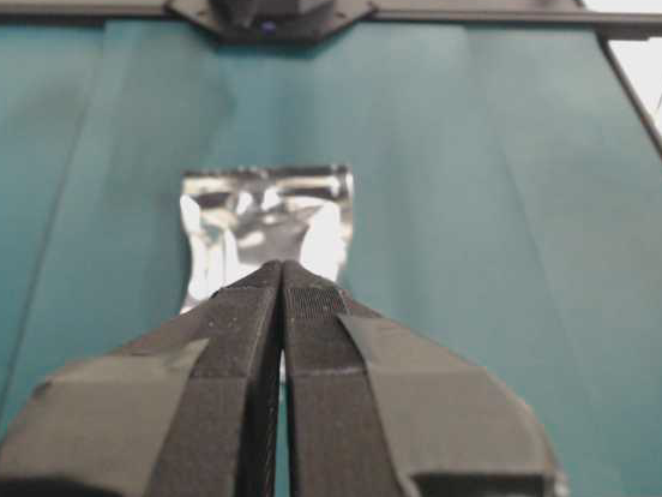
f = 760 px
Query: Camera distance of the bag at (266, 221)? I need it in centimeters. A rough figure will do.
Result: 57
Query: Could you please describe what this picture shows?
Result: The picture shows a gripper with dark, ridged jaws pointing towards a shiny silver packet lying on a teal surface, with a dark rail and fixture at the far edge.
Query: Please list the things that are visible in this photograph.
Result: A shiny silver packet, a teal surface, a pair of dark gripper jaws, and a dark rail with a dark fixture are visible.
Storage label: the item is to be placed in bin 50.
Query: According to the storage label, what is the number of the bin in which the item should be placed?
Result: Bin 50.
